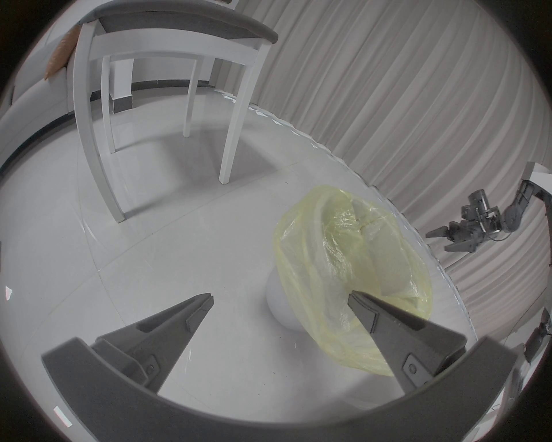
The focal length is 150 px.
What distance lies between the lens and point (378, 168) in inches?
40.12

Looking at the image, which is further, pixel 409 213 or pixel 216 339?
pixel 409 213

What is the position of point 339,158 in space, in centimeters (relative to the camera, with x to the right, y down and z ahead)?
(54.7, -55.3, 117.7)

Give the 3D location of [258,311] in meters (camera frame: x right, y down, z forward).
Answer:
(-0.040, 0.193, 0.296)

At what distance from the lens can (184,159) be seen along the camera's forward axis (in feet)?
1.57

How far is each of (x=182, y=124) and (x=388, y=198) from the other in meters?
1.58

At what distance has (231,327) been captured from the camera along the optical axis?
25.6cm

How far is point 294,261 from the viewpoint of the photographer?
0.14 metres

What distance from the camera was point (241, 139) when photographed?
2.413 feet

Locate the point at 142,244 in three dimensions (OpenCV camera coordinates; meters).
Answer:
(-0.307, 0.049, 0.268)

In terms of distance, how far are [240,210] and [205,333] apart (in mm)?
330

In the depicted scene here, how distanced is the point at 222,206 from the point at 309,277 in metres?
0.36

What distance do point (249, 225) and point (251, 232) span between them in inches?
0.99

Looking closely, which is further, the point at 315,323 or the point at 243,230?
the point at 243,230

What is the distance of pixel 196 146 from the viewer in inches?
21.66

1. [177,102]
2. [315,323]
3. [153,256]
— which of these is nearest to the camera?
[315,323]

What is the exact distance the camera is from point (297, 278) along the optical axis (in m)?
0.14

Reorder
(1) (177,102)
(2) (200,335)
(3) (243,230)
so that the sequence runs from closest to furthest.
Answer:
(2) (200,335) < (3) (243,230) < (1) (177,102)

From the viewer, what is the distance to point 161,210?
335mm

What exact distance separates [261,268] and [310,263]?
0.811 feet

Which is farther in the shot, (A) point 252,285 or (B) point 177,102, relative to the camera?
(B) point 177,102

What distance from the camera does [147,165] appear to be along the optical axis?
1.285ft

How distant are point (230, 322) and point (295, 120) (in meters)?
1.52
